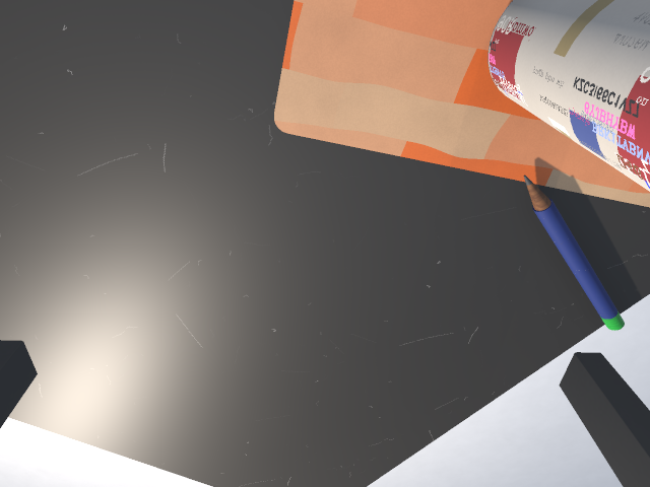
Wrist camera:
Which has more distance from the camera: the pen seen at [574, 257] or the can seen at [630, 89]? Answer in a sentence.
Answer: When the can seen at [630, 89] and the pen seen at [574, 257] are compared by camera distance, the farther is the pen.
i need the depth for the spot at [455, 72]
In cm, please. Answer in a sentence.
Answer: Relative to the camera, the spot at [455, 72] sits at a depth of 20.7 cm.
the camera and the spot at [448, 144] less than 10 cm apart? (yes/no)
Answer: No.
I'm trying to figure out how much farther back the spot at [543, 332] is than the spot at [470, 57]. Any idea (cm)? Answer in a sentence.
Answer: Relative to the camera, the spot at [543, 332] is deeper than the spot at [470, 57] by 10.2 cm.
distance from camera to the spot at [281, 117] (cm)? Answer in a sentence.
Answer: In this image, the depth of the spot at [281, 117] is roughly 21.4 cm.
